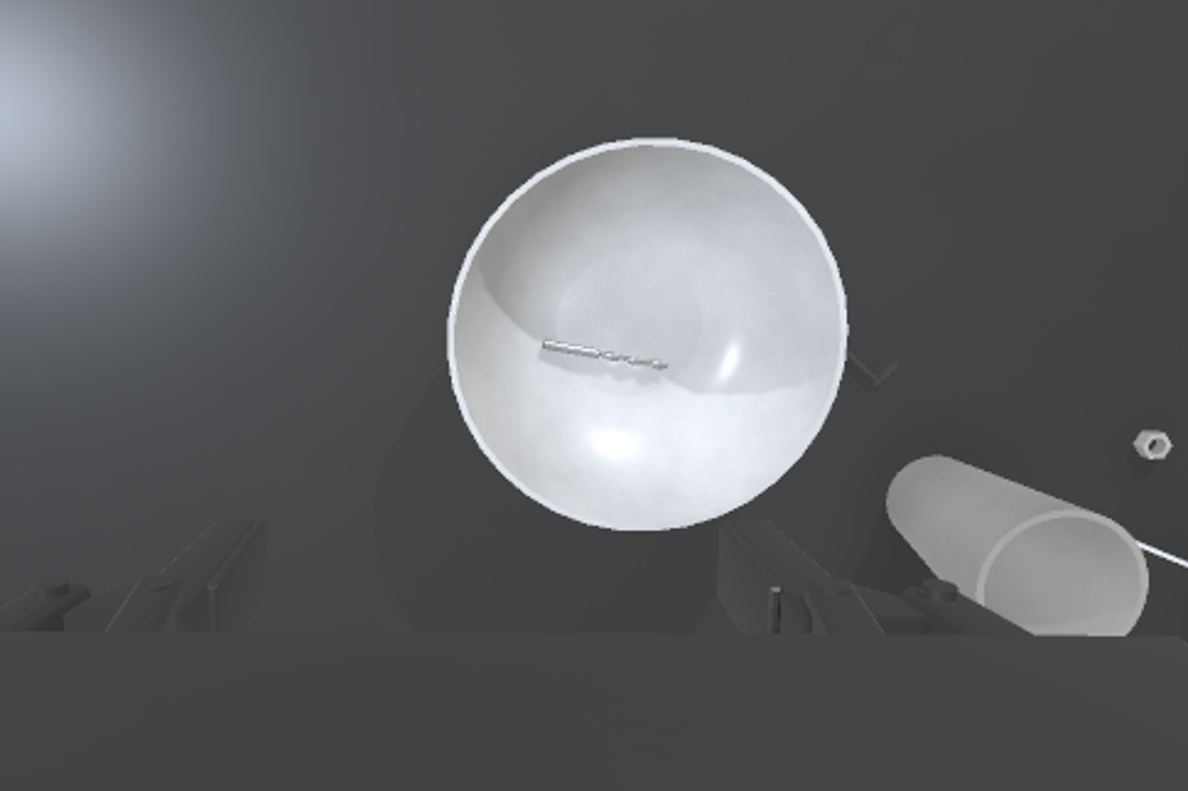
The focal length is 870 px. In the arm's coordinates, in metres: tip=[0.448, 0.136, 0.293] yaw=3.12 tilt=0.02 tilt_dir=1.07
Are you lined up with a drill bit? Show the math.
Drill bit: pixel (597, 354)
Where the gripper would land: (496, 333)
Offset right in the picture ≈ 0.051 m
Offset up in the picture ≈ -0.013 m
Picture right, in the arm's axes = (cos(yaw), sin(yaw)) = (cos(3.12), sin(3.12)) = (-1.000, 0.022)
Picture up, in the arm's axes = (-sin(yaw), cos(yaw)) = (-0.022, -1.000)
Move = offset right · picture right + offset up · picture up = 0.051 · (-1.000, 0.022) + (-0.013) · (-0.022, -1.000) = (-0.051, 0.014) m
New position = tip + move = (0.448, 0.136) + (-0.051, 0.014) = (0.397, 0.150) m
Distance to move = √((-0.051)² + 0.014²) = 0.053 m
Lined up (within 0.02 m)? 0.053 ≥ 0.02, so no
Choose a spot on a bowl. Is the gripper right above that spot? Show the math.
Bowl: pixel (646, 291)
Where the gripper would land: (496, 333)
Offset right in the picture ≈ 0.076 m
Offset up in the picture ≈ 0.020 m
Picture right, in the arm's axes = (cos(yaw), sin(yaw)) = (cos(3.12), sin(3.12)) = (-1.000, 0.022)
Picture up, in the arm's axes = (-sin(yaw), cos(yaw)) = (-0.022, -1.000)
Move = offset right · picture right + offset up · picture up = 0.076 · (-1.000, 0.022) + 0.020 · (-0.022, -1.000) = (-0.076, -0.018) m
New position = tip + move = (0.448, 0.136) + (-0.076, -0.018) = (0.372, 0.118) m
Distance to move = √((-0.076)² + (-0.018)²) = 0.078 m
Lined up (within 0.02 m)? 0.078 ≥ 0.02, so no
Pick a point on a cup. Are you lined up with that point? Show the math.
Cup: pixel (1034, 566)
Where the gripper would land: (496, 333)
Offset right in the picture ≈ 0.253 m
Offset up in the picture ≈ -0.105 m
Picture right, in the arm's axes = (cos(yaw), sin(yaw)) = (cos(3.12), sin(3.12)) = (-1.000, 0.022)
Picture up, in the arm's axes = (-sin(yaw), cos(yaw)) = (-0.022, -1.000)
Move = offset right · picture right + offset up · picture up = 0.253 · (-1.000, 0.022) + (-0.105) · (-0.022, -1.000) = (-0.251, 0.111) m
New position = tip + move = (0.448, 0.136) + (-0.251, 0.111) = (0.197, 0.247) m
Distance to move = √((-0.251)² + 0.111²) = 0.274 m
Lined up (within 0.02 m)? 0.274 ≥ 0.02, so no
